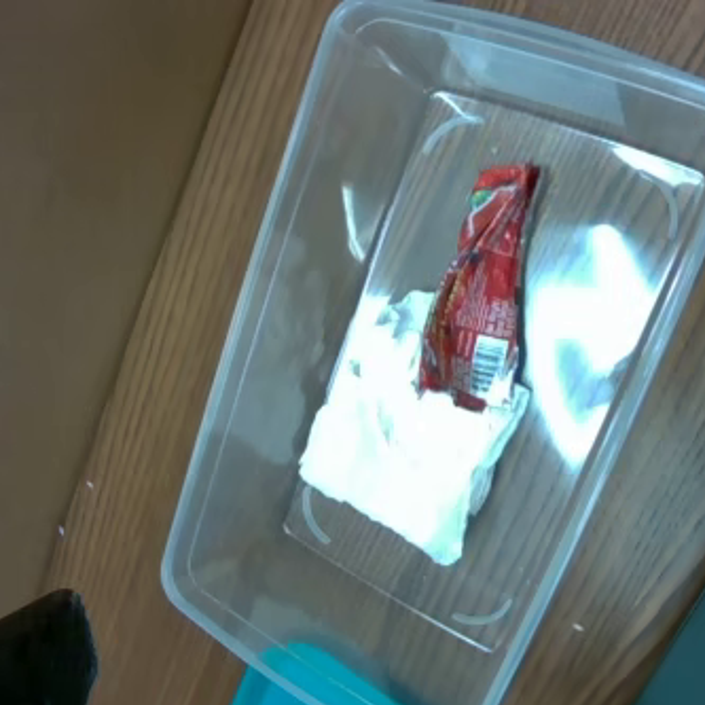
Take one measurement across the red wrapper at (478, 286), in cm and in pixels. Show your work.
True span ≈ 12.8 cm
Opposite edges: (463, 404), (495, 167)
Span in the image = √((495 − 463)² + (404 − 167)²) = 239 px
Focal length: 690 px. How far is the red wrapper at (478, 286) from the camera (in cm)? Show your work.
Depth = focal length × true span ÷ span in the image = 690 × 12.8 ÷ 239 = 37.0 cm
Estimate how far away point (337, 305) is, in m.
0.409
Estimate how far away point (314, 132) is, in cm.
31.8
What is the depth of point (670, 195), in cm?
34.6
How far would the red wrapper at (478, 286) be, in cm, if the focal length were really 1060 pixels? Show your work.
Depth = focal length × true span ÷ span in the image = 1060 × 12.8 ÷ 239 = 56.8 cm
